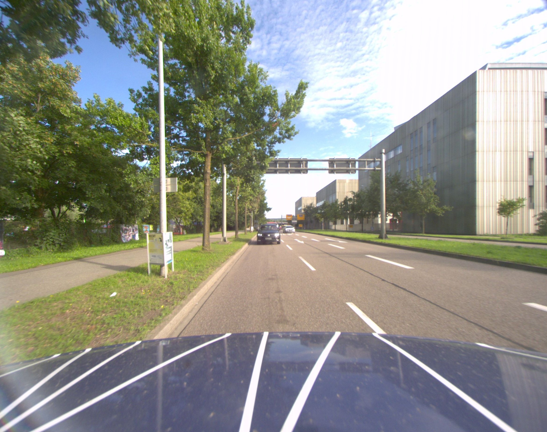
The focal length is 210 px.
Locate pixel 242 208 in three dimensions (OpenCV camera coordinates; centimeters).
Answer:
(-486, -104, 3249)

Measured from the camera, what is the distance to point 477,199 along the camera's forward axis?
3144 cm

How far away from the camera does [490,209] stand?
103ft

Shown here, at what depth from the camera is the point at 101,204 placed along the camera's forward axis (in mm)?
12335

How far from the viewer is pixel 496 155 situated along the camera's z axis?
104 feet

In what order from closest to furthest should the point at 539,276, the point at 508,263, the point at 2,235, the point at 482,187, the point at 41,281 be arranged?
the point at 41,281
the point at 539,276
the point at 508,263
the point at 2,235
the point at 482,187

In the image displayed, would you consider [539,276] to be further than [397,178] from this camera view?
No

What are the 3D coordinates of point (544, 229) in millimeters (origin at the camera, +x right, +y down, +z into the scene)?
(33040, 1714, 27182)

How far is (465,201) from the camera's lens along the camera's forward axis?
109 ft

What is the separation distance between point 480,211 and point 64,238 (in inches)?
1809

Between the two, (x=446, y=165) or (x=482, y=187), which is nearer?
(x=482, y=187)

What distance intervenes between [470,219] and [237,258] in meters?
37.6

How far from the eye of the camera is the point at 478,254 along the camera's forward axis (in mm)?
8827

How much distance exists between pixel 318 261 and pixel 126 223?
693 inches

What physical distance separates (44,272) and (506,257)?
16.3 meters

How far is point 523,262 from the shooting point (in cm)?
718

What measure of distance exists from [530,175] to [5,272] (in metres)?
52.4

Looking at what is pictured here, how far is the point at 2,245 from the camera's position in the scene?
8868 millimetres

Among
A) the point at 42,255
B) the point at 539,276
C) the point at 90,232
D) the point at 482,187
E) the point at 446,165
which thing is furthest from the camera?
the point at 446,165

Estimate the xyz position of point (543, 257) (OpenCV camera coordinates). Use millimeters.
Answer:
(9768, 1526, 8012)

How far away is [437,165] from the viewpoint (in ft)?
127

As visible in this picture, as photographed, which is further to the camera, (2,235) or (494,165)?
(494,165)

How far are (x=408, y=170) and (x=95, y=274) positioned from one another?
5385cm
